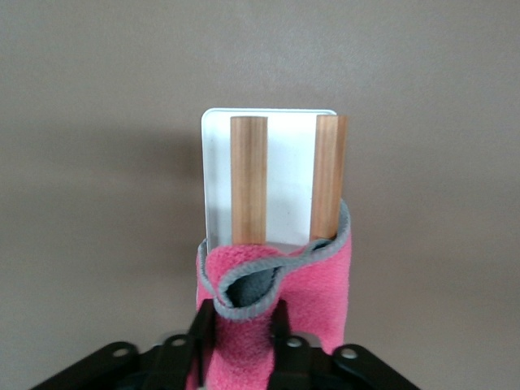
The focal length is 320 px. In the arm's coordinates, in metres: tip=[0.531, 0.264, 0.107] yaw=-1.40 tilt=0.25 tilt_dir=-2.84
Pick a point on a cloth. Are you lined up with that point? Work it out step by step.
Cloth: at (317, 301)
Going straight down, the gripper lands at: (242, 317)
Gap right in the image ≈ 0.038 m
Gap up in the image ≈ 0.012 m
Image right, in the arm's axes = (cos(yaw), sin(yaw)) = (cos(-1.40), sin(-1.40)) = (0.170, -0.985)
Image up, in the arm's axes = (-sin(yaw), cos(yaw)) = (0.985, 0.170)
Move = gap right × image right + gap up × image up = 0.038 × (0.170, -0.985) + 0.012 × (0.985, 0.170) = (0.018, -0.035) m
New position = tip + move = (0.531, 0.264) + (0.018, -0.035) = (0.549, 0.229) m
Distance to move = √(0.018² + (-0.035)²) = 0.039 m
Lined up (within 0.02 m)? 0.039 ≥ 0.02, so no
